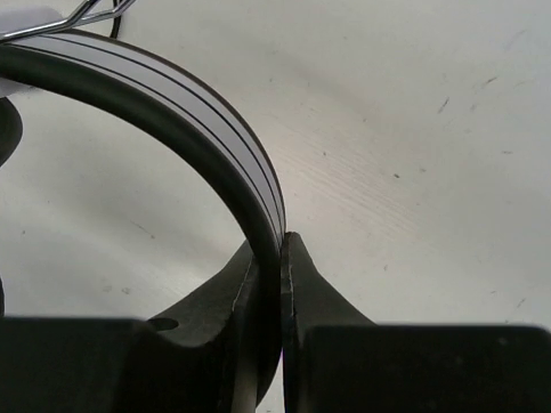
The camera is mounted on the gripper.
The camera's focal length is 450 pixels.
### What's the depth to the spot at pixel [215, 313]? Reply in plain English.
The distance from the camera to the spot at pixel [215, 313] is 8.2 cm.

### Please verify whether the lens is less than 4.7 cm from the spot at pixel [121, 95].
Nope.

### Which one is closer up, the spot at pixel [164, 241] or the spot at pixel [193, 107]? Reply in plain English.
Comparing how far the spot at pixel [164, 241] and the spot at pixel [193, 107] are from the camera, the nearer is the spot at pixel [193, 107].

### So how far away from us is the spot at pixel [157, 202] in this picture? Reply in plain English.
The camera's distance to the spot at pixel [157, 202] comes out to 36.4 cm.

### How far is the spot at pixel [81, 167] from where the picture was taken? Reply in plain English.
From where the picture was taken, the spot at pixel [81, 167] is about 36.7 cm away.

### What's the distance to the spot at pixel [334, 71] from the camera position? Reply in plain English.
Seen from the camera, the spot at pixel [334, 71] lies at a depth of 35.7 cm.

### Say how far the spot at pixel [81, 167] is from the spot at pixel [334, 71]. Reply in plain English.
Measured point to point, the spot at pixel [81, 167] and the spot at pixel [334, 71] are 22.0 cm apart.

